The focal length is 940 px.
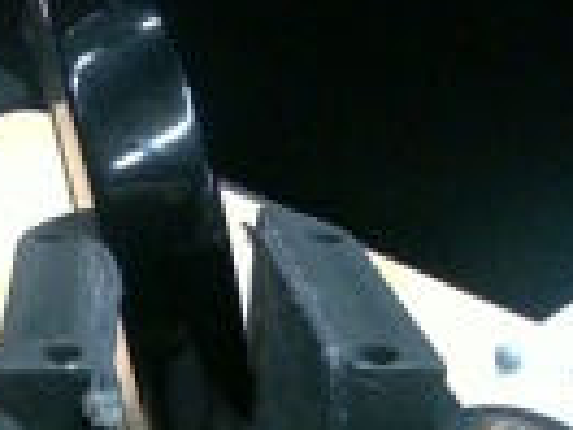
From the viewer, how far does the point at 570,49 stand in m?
0.97

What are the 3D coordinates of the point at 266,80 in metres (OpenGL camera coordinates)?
(-0.028, 0.157, -1.133)

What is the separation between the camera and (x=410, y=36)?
1037 millimetres

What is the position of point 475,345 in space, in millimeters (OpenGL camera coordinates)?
(111, -80, -609)

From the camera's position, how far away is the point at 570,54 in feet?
3.18

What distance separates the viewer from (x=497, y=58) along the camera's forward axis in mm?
1003

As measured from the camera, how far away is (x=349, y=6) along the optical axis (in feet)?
3.48

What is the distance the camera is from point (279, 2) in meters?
1.10

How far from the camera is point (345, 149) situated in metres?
1.11

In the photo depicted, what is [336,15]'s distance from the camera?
1070mm

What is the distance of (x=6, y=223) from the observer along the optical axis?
62.2 cm
